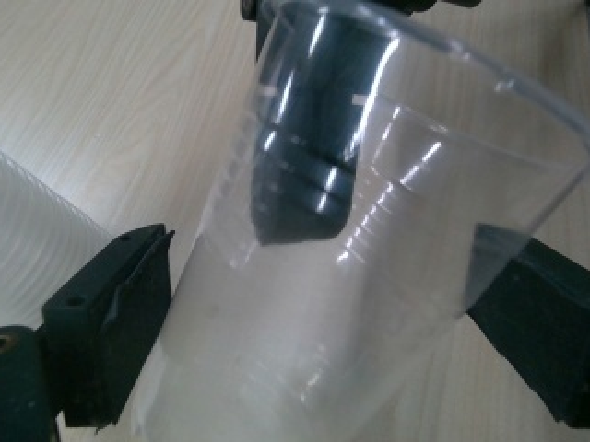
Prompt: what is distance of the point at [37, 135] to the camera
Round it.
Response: 0.28 m

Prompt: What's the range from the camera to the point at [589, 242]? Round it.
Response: 0.16 m

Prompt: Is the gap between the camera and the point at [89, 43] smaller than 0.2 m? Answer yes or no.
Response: No

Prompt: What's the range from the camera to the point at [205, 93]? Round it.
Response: 0.26 m

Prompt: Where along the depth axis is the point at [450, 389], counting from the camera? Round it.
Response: 0.14 m

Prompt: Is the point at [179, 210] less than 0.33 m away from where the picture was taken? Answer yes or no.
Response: Yes

